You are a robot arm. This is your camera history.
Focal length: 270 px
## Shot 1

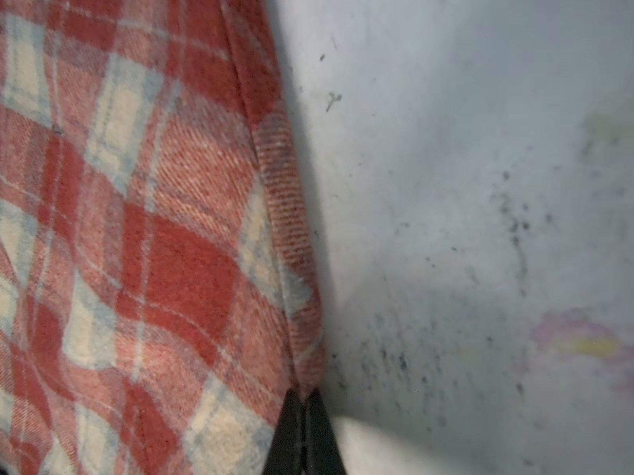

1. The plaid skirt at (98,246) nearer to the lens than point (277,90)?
Nope.
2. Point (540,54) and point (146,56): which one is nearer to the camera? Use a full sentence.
Checking point (540,54) against point (146,56), the one with less depth is point (540,54).
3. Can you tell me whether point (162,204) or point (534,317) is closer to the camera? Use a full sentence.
Of point (162,204) and point (534,317), the shallower in depth is point (534,317).
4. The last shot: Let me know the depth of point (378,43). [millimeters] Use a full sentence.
The depth of point (378,43) is 78 mm.
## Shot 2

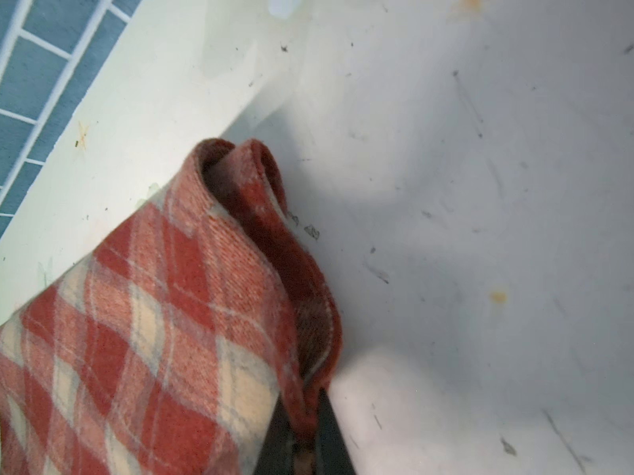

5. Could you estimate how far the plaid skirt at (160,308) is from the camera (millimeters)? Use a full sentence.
From the look of it, the plaid skirt at (160,308) is 134 mm from the camera.
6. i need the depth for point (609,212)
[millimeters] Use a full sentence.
The z-distance from the camera to point (609,212) is 85 mm.
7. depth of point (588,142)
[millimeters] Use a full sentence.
Point (588,142) has a depth from the camera of 89 mm.
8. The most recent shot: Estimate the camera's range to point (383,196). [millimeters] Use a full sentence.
Seen from the camera, point (383,196) lies at a depth of 115 mm.
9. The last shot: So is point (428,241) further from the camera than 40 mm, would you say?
Yep.
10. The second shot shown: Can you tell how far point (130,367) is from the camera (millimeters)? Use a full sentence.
Measured from the camera, point (130,367) is 149 mm away.
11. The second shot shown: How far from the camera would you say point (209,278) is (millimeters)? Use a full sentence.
The distance from the camera to point (209,278) is 116 mm.
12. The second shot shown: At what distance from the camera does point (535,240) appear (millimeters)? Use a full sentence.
Measured from the camera, point (535,240) is 92 mm away.
